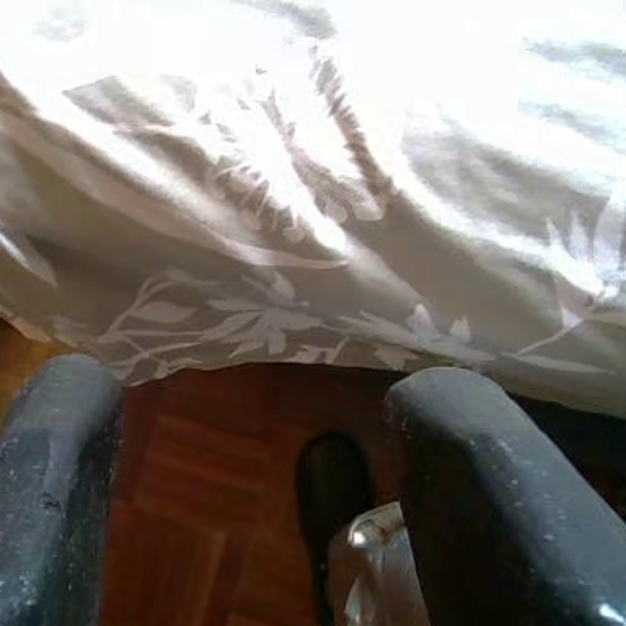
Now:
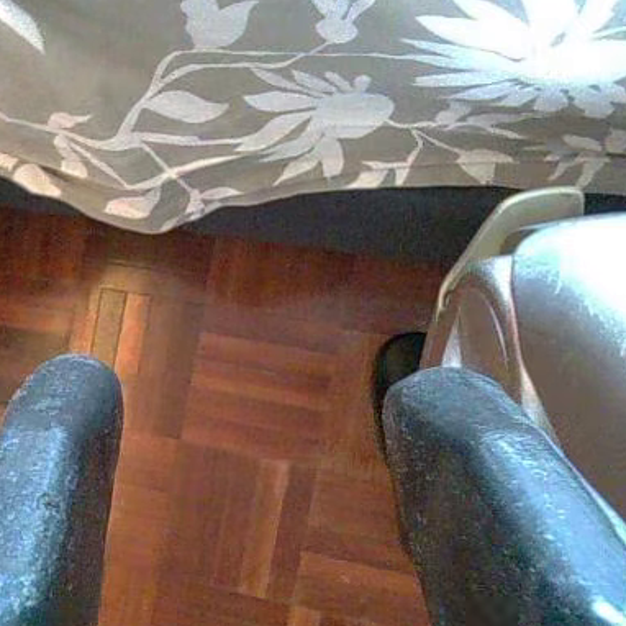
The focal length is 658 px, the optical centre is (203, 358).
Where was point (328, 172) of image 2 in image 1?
[272, 351]
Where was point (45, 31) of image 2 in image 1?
[57, 270]
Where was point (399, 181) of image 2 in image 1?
[328, 360]
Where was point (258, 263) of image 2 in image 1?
hidden
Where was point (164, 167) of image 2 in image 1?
[140, 350]
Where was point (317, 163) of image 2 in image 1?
[264, 344]
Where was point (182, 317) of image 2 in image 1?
[143, 397]
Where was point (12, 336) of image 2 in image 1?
out of view
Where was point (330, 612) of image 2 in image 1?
out of view
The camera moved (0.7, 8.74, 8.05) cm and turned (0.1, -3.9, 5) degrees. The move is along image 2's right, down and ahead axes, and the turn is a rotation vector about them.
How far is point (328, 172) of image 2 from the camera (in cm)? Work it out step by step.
Same point in image 1: (272, 351)
Lens distortion: small
Without the rotation = (272, 351) rotated by (-0.1, 3.9, -5) degrees = (317, 344)
Disparity in y = 344 - 172 = 172 px
Pixels from centre = 344 - 358 = -14 px
Depth = (focal length · move down - pixels from centre · move ahead) / disparity = (658 · 8.74 - (-14) · 8.05) / 172 = (5750.92 - (-112.7)) / 172 = 5863.62 / 172 = 34.1 cm
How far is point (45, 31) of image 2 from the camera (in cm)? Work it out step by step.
Same point in image 1: (57, 270)
Lens distortion: small
Without the rotation = (57, 270) rotated by (-0.1, 3.9, -5) degrees = (96, 283)
Disparity in y = 283 - 31 = 252 px
Pixels from centre = 283 - 358 = -75 px
Depth = (focal length · move down - pixels from centre · move ahead) / disparity = (658 · 8.74 - (-75) · 8.05) / 252 = (5750.92 - (-603.75)) / 252 = 6354.67 / 252 = 25.2 cm
